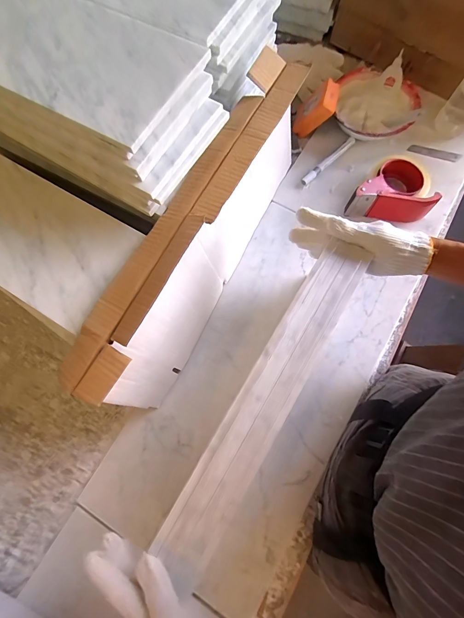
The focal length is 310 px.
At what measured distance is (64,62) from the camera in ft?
1.18

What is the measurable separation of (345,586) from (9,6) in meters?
0.80

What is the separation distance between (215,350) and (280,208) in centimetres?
31.6

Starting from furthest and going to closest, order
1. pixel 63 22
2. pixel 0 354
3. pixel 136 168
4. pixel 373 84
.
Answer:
pixel 373 84, pixel 0 354, pixel 63 22, pixel 136 168

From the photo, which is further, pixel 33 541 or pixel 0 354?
pixel 0 354

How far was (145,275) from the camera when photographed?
368 mm

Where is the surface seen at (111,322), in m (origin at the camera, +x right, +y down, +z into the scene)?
(-0.138, 0.016, 0.352)

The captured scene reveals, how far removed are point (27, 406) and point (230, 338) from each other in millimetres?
366

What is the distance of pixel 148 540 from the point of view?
1.445ft

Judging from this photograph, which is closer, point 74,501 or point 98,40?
point 98,40

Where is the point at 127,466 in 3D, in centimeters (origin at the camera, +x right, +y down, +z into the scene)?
(-16.2, 24.5, 47.6)

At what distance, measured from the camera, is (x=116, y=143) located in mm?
330

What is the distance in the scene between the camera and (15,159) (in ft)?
1.78

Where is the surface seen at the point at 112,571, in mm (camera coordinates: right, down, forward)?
(-119, 261, 305)

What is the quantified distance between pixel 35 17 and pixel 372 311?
63.7cm

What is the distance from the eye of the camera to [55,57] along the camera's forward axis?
0.36 metres

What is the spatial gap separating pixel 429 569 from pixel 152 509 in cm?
38.1

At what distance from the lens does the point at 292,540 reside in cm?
45.3

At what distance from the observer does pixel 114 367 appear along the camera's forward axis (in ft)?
1.09

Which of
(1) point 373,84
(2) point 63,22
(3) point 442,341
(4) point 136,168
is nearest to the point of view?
(4) point 136,168

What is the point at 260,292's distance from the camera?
569mm

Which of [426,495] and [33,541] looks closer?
[426,495]

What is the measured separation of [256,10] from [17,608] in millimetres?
922
